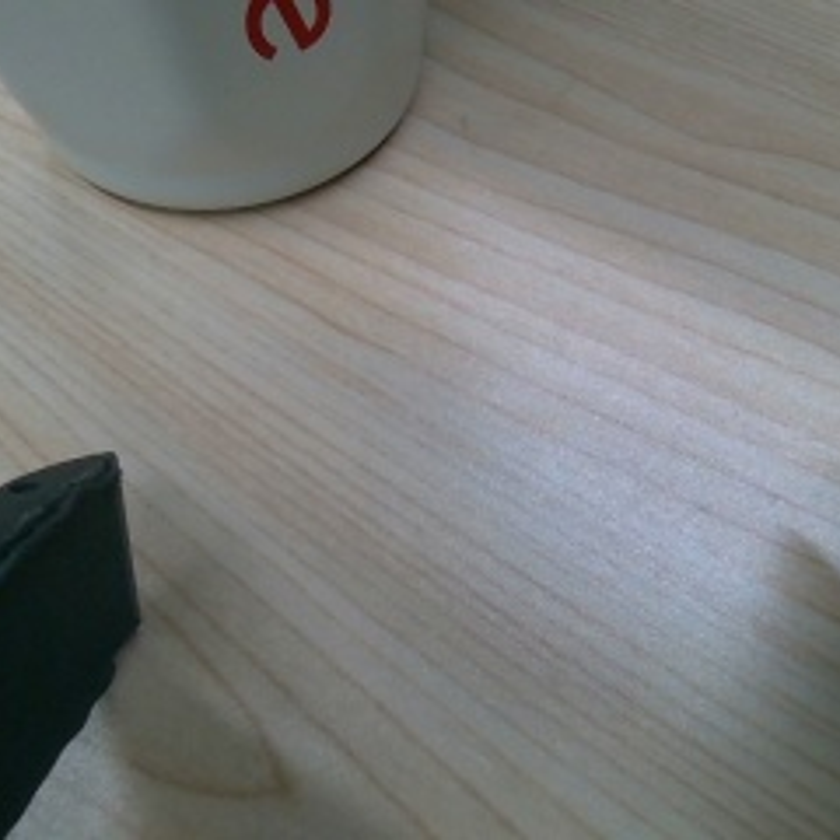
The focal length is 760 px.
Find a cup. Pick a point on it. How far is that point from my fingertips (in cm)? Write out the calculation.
Where the fingertips would meet: pixel (493, 463), depth ~ 11.2 cm
Cup: pixel (208, 103), depth ~ 10.1 cm
Forward = object depth - fingertip depth = 10.1 - 11.2 = -1.1 cm
Right of the fingertips ~ -3.9 cm
Down from the fingertips ~ -4.9 cm
Total distance = sqrt(forward**2 + right**2 + down**2) = sqrt((-1.1)**2 + (-3.9)**2 + (-4.9)**2) = 6.4 cm
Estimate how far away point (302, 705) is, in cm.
9.1
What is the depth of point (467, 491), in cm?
10.3
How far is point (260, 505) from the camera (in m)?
0.102
